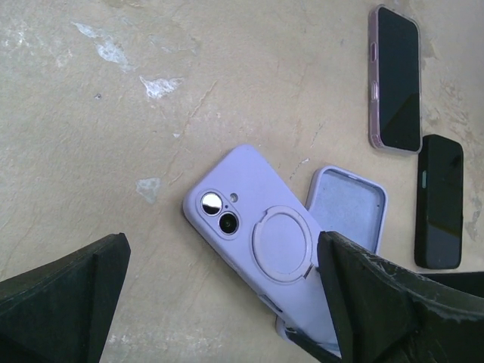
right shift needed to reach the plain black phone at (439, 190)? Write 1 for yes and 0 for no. 1
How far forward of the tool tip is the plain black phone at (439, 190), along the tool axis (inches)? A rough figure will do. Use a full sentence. In the pointing direction, the distance still to close between the jaws and the plain black phone at (439, 190) is 6 inches.
